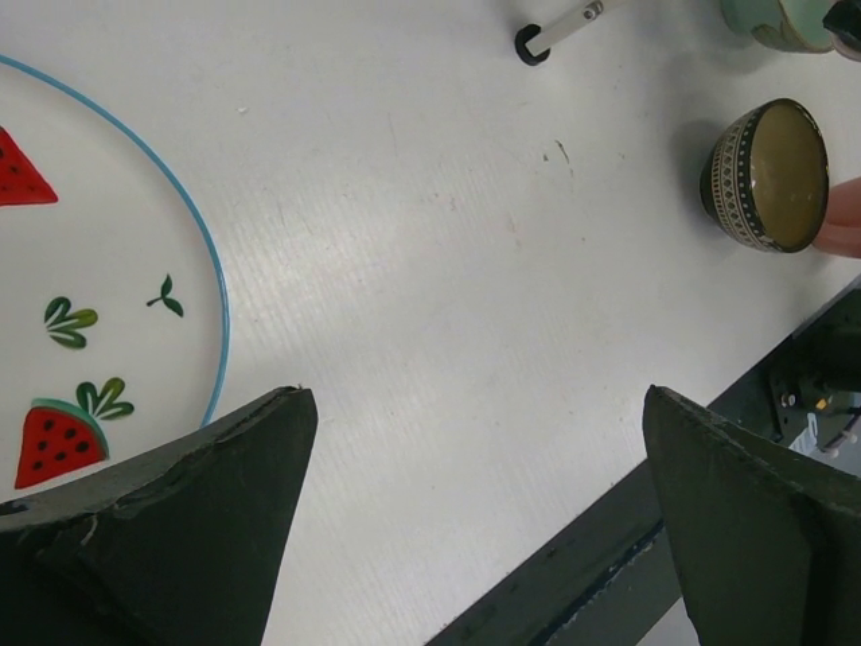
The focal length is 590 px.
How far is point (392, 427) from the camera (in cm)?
32.5
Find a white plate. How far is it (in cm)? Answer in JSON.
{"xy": [106, 249], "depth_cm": 24.2}
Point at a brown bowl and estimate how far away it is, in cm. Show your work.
Location: (764, 182)
Endpoints: (757, 248), (775, 100)
Apparent size = sqrt((775 - 757)**2 + (248 - 100)**2) = 149 px
Actual size ~ 10.8 cm
Depth = focal length * actual size / apparent size = 590 * 10.8 / 149 = 42.8 cm
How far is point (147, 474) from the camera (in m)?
0.09
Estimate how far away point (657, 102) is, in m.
0.44
